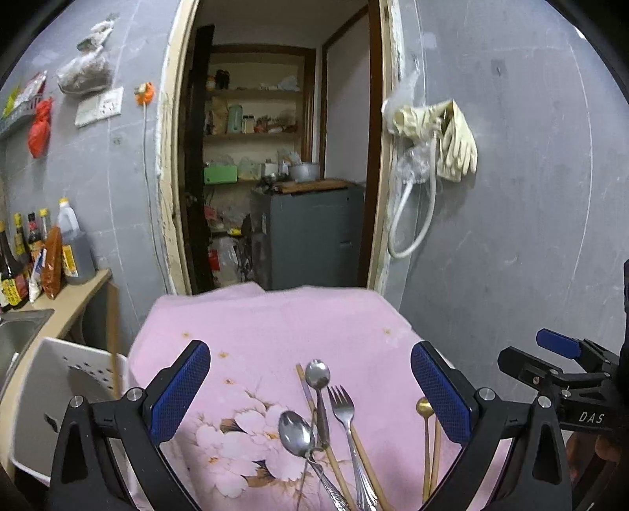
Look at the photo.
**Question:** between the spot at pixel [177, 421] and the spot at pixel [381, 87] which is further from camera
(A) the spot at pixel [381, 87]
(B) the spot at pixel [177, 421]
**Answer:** (A)

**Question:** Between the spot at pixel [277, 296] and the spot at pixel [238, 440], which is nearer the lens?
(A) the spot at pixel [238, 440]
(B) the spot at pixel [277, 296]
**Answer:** (A)

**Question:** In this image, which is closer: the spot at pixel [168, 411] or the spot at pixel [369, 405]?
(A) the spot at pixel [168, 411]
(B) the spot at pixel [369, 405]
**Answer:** (A)

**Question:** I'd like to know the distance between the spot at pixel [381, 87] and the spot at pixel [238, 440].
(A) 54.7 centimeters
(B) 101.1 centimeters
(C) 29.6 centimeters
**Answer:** (B)

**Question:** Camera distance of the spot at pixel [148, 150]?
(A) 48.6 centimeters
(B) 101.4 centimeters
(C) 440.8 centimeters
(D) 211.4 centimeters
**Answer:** (A)

